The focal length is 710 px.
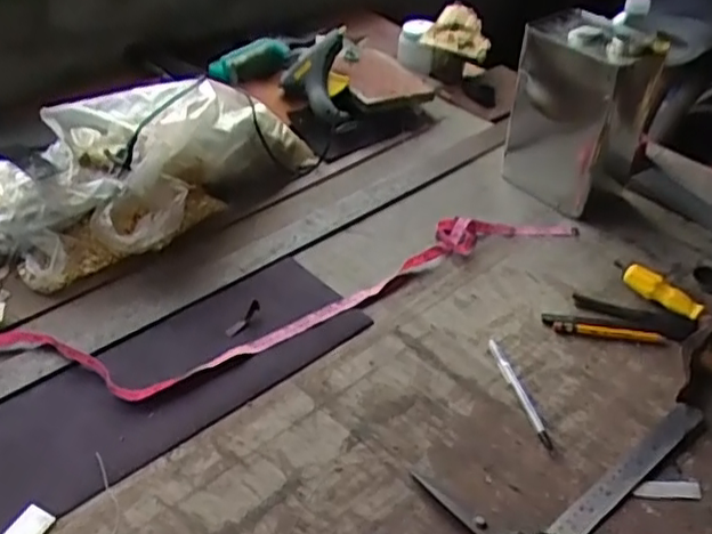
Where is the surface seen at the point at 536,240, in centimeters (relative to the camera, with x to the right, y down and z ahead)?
(24.9, -3.7, 98.0)

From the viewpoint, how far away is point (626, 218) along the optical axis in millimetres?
1007

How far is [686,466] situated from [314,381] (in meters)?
0.382

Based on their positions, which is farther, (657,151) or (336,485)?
(657,151)

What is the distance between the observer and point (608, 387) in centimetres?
77.9

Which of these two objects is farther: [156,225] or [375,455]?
[156,225]

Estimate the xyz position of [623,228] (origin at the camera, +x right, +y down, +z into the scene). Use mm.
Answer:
(375, -54, 1002)

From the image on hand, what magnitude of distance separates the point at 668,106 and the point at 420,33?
3.174 feet

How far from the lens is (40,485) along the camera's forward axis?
2.172 feet

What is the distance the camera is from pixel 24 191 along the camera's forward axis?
898 millimetres

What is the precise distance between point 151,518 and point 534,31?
756 millimetres

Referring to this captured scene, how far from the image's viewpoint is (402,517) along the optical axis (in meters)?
0.648

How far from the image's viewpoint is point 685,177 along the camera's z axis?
1.130 meters

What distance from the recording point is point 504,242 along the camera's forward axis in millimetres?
978

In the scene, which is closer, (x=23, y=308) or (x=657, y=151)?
(x=23, y=308)

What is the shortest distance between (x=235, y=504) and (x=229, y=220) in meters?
0.434

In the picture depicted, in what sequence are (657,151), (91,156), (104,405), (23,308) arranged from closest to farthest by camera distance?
(104,405)
(23,308)
(91,156)
(657,151)

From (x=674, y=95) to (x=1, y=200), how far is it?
1793mm

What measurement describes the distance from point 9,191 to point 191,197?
23.3cm

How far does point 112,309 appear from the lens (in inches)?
33.58

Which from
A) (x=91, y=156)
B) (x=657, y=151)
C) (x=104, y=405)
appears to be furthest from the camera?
(x=657, y=151)

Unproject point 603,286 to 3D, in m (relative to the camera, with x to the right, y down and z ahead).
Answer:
(0.317, 0.026, 0.917)

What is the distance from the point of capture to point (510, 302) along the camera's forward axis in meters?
0.872
